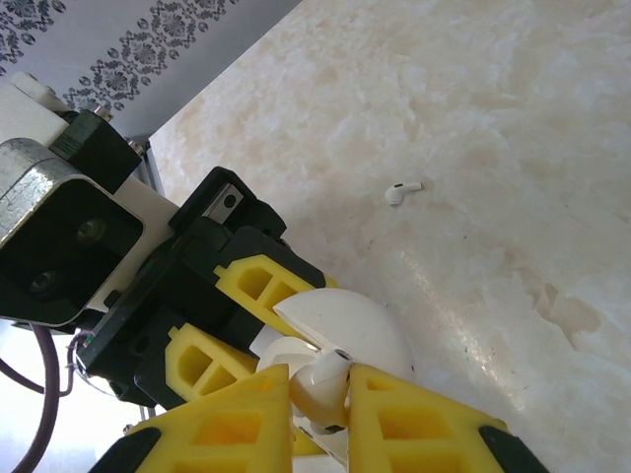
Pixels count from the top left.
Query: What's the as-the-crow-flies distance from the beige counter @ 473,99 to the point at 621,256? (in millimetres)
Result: It's about 182 mm.
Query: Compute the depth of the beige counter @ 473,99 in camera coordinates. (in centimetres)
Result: That's 35.4 cm.
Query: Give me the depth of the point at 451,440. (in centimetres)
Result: Looks like 6.1 cm.
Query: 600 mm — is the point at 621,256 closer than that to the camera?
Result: yep
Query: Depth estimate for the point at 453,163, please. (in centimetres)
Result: It's roughly 34.0 cm from the lens.
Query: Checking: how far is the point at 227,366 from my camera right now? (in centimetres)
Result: 12.6 cm from the camera.
